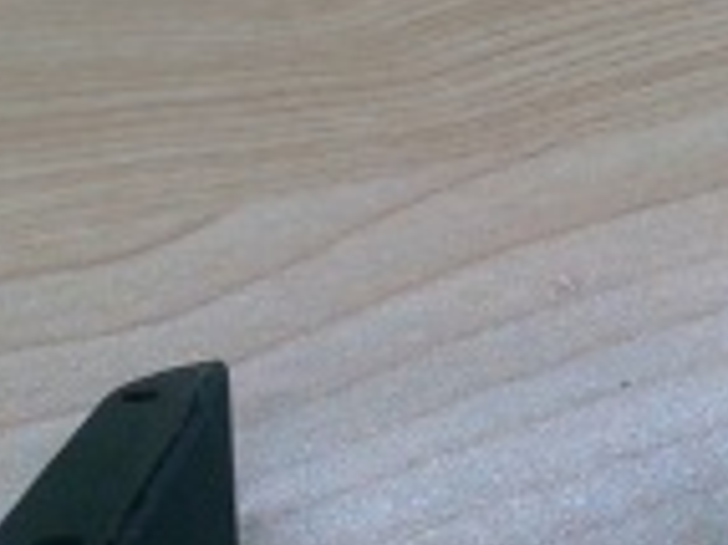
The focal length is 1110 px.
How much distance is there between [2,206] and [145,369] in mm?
29

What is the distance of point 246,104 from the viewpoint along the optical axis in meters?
0.144

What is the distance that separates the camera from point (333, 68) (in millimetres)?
148

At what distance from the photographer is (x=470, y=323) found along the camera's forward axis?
0.408 feet

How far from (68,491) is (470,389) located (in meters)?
0.055

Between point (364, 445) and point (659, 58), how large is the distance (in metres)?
0.071

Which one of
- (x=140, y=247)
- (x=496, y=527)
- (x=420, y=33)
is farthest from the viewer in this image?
(x=420, y=33)

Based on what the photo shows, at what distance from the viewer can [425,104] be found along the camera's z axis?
14.5 centimetres

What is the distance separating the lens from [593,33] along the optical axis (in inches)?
6.01

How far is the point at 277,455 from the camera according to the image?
11.5 cm

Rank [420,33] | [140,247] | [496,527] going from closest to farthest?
1. [496,527]
2. [140,247]
3. [420,33]

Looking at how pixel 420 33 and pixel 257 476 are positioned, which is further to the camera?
pixel 420 33

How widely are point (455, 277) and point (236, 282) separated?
25 mm

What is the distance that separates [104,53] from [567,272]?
6.7cm

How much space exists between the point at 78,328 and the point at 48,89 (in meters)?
0.037

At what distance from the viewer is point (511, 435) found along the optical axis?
0.116 m

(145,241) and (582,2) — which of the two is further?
(582,2)

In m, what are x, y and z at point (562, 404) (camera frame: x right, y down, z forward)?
(0.022, 0.014, 0.118)

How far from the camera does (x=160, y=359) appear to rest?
0.122 meters

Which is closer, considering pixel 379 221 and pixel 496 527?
pixel 496 527

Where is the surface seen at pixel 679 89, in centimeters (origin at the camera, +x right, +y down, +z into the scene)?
(4.2, -2.4, 14.7)

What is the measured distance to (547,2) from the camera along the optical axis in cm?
15.6

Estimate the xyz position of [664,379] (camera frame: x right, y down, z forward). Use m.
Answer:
(0.033, 0.012, 0.120)
